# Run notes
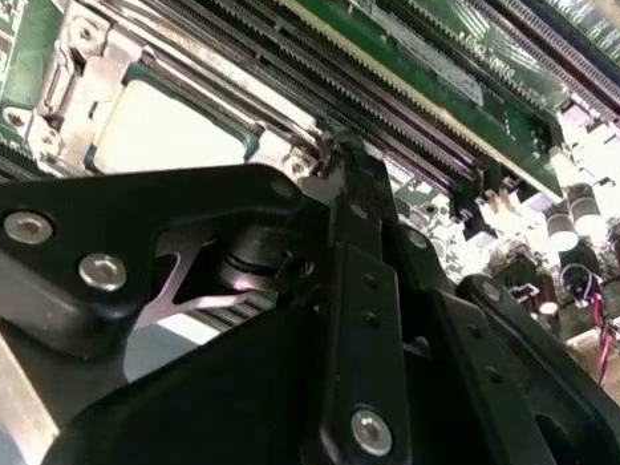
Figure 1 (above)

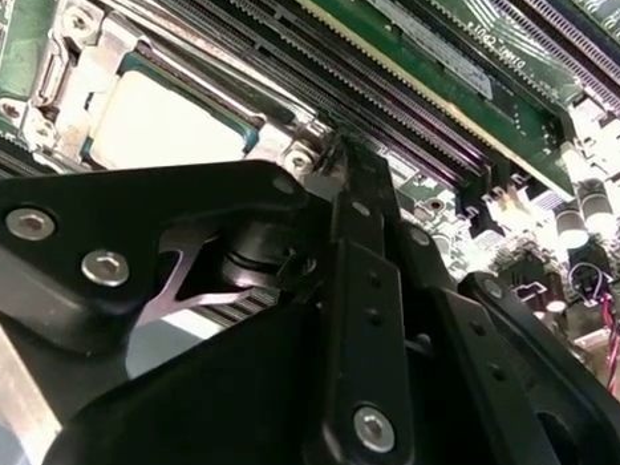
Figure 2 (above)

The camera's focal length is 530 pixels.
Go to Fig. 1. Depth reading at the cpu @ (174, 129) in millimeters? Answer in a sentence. That's 156mm.
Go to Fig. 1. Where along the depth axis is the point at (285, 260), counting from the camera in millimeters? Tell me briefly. 115mm, roughly.
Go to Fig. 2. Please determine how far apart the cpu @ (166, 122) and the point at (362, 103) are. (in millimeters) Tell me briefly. Best guess: 57mm.
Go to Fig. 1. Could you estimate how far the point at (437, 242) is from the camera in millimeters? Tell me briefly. Looks like 178mm.
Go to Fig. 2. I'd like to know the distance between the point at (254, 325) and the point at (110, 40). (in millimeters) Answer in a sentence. It comes to 95mm.
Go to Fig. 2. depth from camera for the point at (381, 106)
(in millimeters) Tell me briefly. 139mm from the camera.
